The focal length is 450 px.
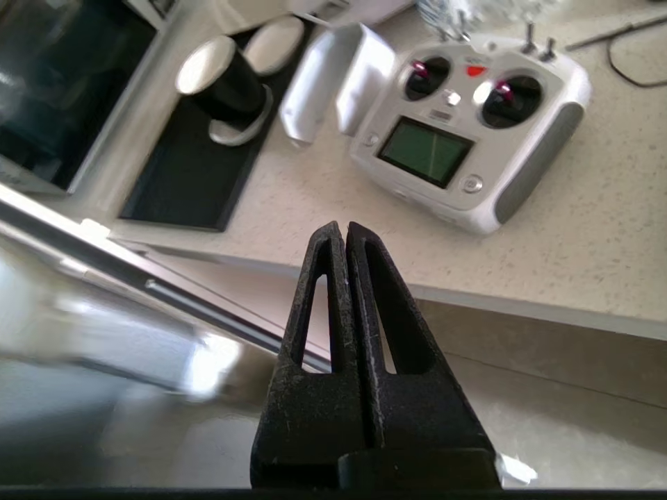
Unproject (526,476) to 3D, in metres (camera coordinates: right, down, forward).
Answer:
(0.453, 0.534, 1.069)

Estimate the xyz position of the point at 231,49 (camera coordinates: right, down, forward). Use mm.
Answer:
(-141, -274, 603)

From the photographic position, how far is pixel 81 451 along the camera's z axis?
641 millimetres

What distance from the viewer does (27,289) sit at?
56.9 centimetres

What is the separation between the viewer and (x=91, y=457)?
0.653 meters

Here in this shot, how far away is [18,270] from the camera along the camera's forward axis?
1.831ft

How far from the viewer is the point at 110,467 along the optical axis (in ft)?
2.229

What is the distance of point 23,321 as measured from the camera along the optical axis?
57.1 centimetres

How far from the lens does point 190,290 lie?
82.7 cm

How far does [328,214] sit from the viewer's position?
1.673 feet

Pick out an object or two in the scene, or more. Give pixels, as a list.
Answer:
- white remote controller (471, 132)
- speckled worktop (588, 229)
